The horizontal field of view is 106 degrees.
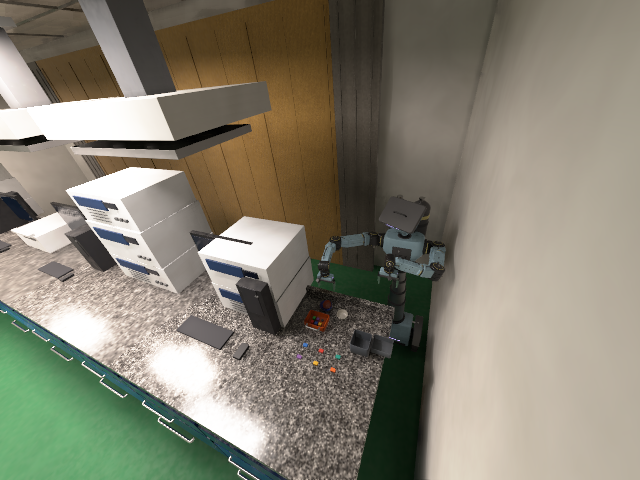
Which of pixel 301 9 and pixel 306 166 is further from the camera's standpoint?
pixel 306 166

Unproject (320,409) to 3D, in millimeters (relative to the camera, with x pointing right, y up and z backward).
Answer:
(3, -950, -1361)

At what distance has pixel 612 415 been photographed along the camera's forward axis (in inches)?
10.78

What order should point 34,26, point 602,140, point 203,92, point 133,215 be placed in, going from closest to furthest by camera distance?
point 602,140, point 203,92, point 133,215, point 34,26

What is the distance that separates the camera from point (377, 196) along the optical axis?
298.8cm

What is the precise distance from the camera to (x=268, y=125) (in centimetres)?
288.2

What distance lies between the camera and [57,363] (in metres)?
2.786

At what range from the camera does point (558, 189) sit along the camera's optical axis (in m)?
0.474

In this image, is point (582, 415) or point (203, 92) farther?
point (203, 92)

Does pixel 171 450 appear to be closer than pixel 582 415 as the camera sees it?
No

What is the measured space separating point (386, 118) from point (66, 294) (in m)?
3.609

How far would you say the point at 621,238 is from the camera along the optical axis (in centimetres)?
30.4

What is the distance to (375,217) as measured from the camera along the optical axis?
9.995 ft

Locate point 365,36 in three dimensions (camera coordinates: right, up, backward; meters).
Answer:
(0.383, 1.715, -2.046)

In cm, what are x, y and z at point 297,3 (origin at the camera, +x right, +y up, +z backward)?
(-19.6, 205.9, -211.4)

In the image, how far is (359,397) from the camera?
1.391 meters

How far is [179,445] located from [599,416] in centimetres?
276.8

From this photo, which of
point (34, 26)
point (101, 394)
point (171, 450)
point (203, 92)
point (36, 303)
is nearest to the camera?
point (203, 92)

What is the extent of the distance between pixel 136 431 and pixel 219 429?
1512 millimetres

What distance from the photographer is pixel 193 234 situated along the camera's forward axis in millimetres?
1934

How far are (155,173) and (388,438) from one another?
9.643ft

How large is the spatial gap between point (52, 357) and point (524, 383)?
4413 millimetres

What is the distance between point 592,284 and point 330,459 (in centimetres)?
135.4
